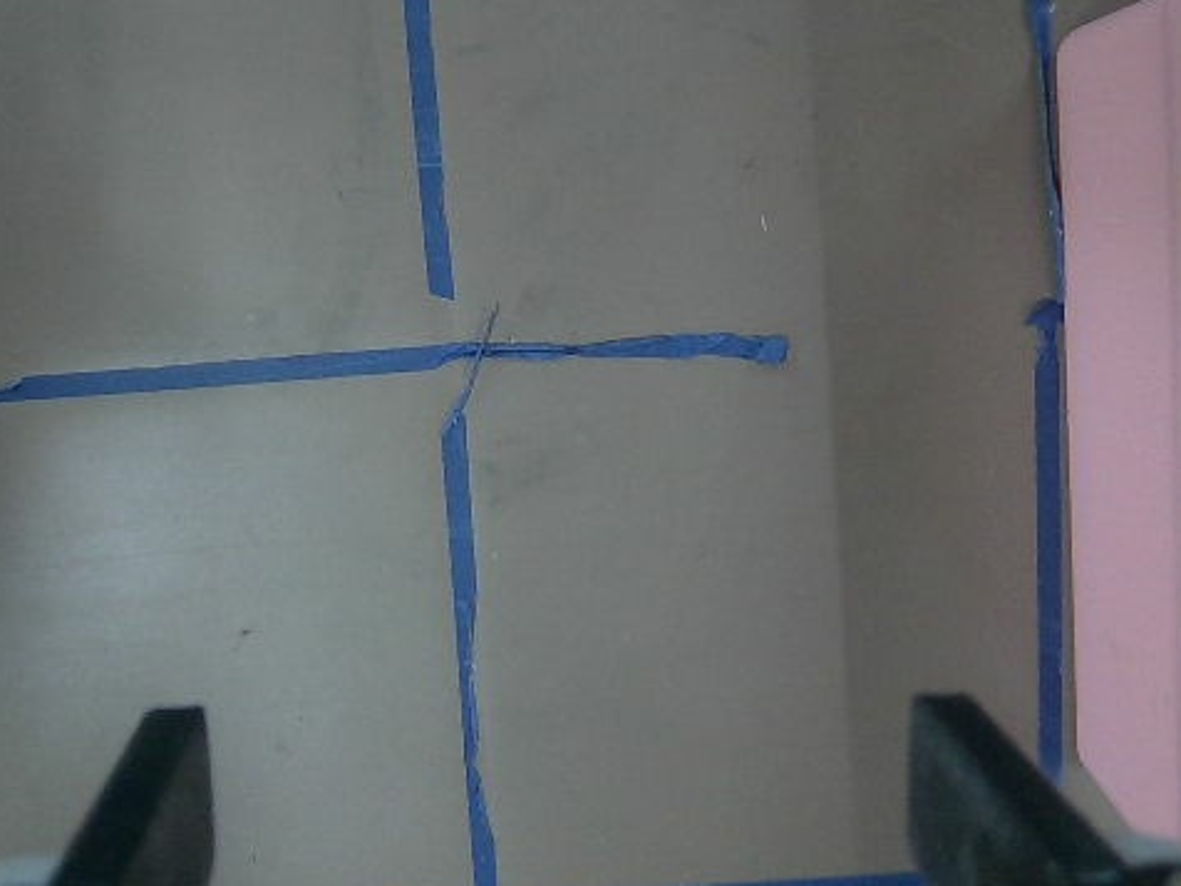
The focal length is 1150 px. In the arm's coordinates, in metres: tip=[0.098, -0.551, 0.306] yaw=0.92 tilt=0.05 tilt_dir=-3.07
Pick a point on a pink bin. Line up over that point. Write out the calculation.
Pink bin: at (1159, 75)
Where the gripper would land: (524, 412)
Gap right in the image ~ 0.202 m
Gap up in the image ~ 0.118 m
Image right, in the arm's axes = (cos(yaw), sin(yaw)) = (cos(0.92), sin(0.92)) = (0.606, 0.796)
Image up, in the arm's axes = (-sin(yaw), cos(yaw)) = (-0.796, 0.606)
Move = gap right * image right + gap up * image up = 0.202 * (0.606, 0.796) + 0.118 * (-0.796, 0.606) = (0.028, 0.232) m
Target = tip + move = (0.098, -0.551) + (0.028, 0.232) = (0.126, -0.319) m
Length of the move = sqrt(0.028**2 + 0.232**2) = 0.234 m
Already lined up (within 0.02 m)? 0.234 >= 0.02, so no
